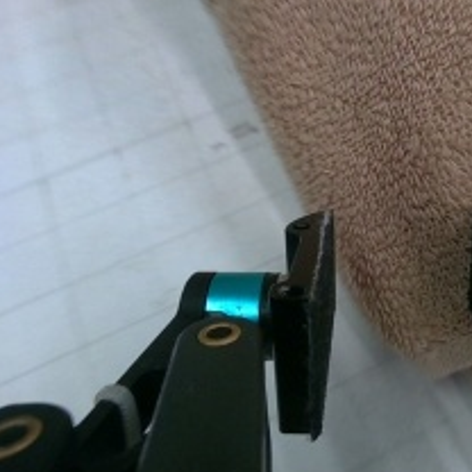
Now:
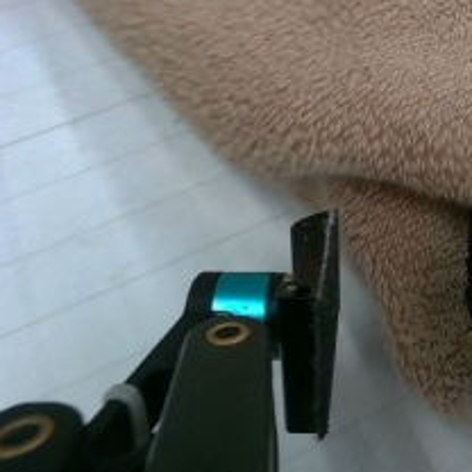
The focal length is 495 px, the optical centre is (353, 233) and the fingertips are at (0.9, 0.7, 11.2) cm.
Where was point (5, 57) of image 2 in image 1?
[54, 90]
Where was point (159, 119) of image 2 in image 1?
[199, 146]
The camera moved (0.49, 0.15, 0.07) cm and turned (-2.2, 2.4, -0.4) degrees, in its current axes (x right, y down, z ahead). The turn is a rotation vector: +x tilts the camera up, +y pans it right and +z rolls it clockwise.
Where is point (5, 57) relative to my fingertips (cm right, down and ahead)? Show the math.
Same point in image 1: (54, 90)
Lens distortion: small
Corrected for the turn = (54, 90) rotated by (2.2, -2.4, 0.4) degrees = (22, 63)
Shift in x = 22 - 5 = 17 px
Pixels from centre = 22 - 353 = -331 px
Depth = (focal length * move right - pixels from centre * move ahead) / shift = (495 * 0.49 - (-331) * 0.07) / 17 = (242.55 - (-23.17)) / 17 = 265.72 / 17 = 15.6 cm
Right of the camera = (x - centre x) * depth / focal length = (5 - 353) * 15.6 / 495 = -11.0 cm
Down from the camera = (y - centre y) * depth / focal length = (57 - 233) * 15.6 / 495 = -5.5 cm
From the fingertips = (right, down, depth) - fingertips = (-11.0, -5.5, 15.6) - (0.9, 0.7, 11.2) = (-11.9, -6.2, 4.4) cm
Between the fingers? no
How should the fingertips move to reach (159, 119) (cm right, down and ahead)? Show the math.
Same point in image 1: (199, 146)
Lens distortion: small
Corrected for the turn = (199, 146) rotated by (2.2, -2.4, 0.4) degrees = (175, 124)
Shift in x = 175 - 159 = 16 px
Pixels from centre = 175 - 353 = -178 px
Depth = (focal length * move right - pixels from centre * move ahead) / shift = (495 * 0.49 - (-178) * 0.07) / 16 = (242.55 - (-12.46)) / 16 = 255.01 / 16 = 15.9 cm
Right of the camera = (x - centre x) * depth / focal length = (159 - 353) * 15.9 / 495 = -6.2 cm
Down from the camera = (y - centre y) * depth / focal length = (119 - 233) * 15.9 / 495 = -3.7 cm
From the fingertips = (right, down, depth) - fingertips = (-6.2, -3.7, 15.9) - (0.9, 0.7, 11.2) = (-7.1, -4.4, 4.7) cm
Between the fingers? no
